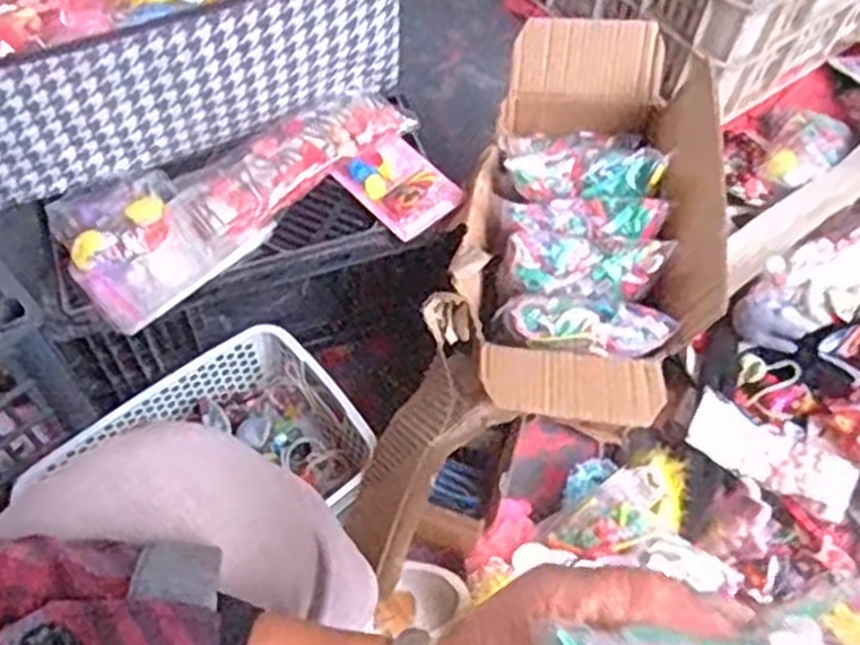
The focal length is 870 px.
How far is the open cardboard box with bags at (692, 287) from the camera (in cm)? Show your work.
Opposite edges: (588, 19), (588, 427)
Real size ≈ 36.1 cm
Size in pixels = 427 − 19 = 408 px
Distance = focal length × real size ÷ size in pixels = 870 × 36.1 ÷ 408 = 77.0 cm
